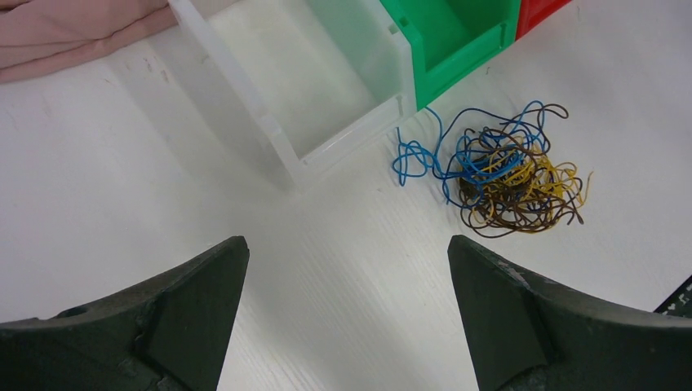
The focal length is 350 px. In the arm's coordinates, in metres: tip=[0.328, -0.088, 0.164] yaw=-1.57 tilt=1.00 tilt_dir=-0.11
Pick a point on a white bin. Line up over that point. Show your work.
White bin: pixel (343, 142)
Spot straight below the gripper: (318, 237)
Error right in the picture ≈ 0.016 m
Error up in the picture ≈ 0.073 m
Picture right, in the arm's axes = (cos(yaw), sin(yaw)) = (cos(-1.57), sin(-1.57)) = (0.001, -1.000)
Picture up, in the arm's axes = (-sin(yaw), cos(yaw)) = (1.000, 0.001)
Move = error right * picture right + error up * picture up = 0.016 * (0.001, -1.000) + 0.073 * (1.000, 0.001) = (0.073, -0.016) m
Goal = tip + move = (0.328, -0.088) + (0.073, -0.016) = (0.401, -0.104) m
Distance to move = sqrt(0.073^2 + (-0.016)^2) = 0.075 m
Lined up before moving (within 0.02 m)? 0.075 >= 0.02, so no
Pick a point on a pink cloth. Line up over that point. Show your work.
Pink cloth: pixel (65, 32)
Spot straight below the gripper: (318, 237)
Error right in the picture ≈ -0.185 m
Error up in the picture ≈ 0.147 m
Picture right, in the arm's axes = (cos(yaw), sin(yaw)) = (cos(-1.57), sin(-1.57)) = (0.001, -1.000)
Picture up, in the arm's axes = (-sin(yaw), cos(yaw)) = (1.000, 0.001)
Move = error right * picture right + error up * picture up = -0.185 * (0.001, -1.000) + 0.147 * (1.000, 0.001) = (0.147, 0.185) m
Goal = tip + move = (0.328, -0.088) + (0.147, 0.185) = (0.475, 0.097) m
Distance to move = sqrt(0.147^2 + 0.185^2) = 0.236 m
Lined up before moving (within 0.02 m)? 0.236 >= 0.02, so no
